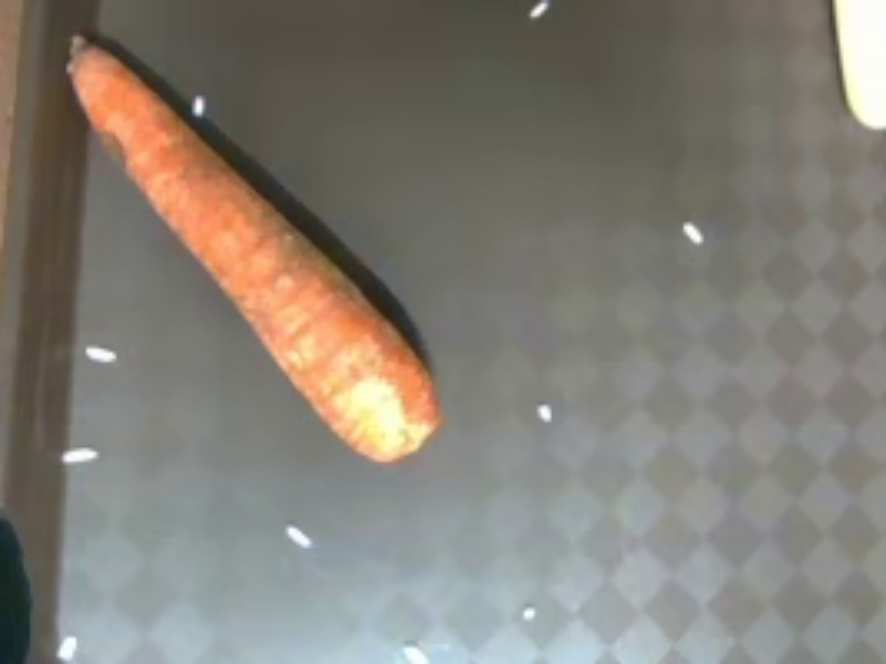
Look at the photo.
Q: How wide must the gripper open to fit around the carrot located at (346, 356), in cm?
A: 2.1 cm
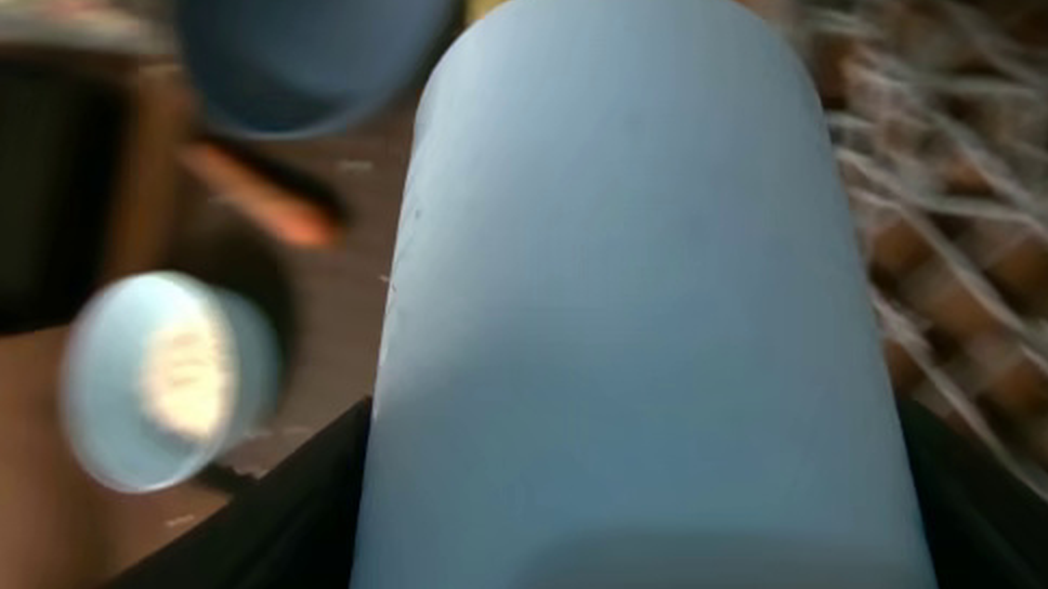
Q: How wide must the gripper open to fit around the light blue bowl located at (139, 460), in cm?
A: 12.5 cm
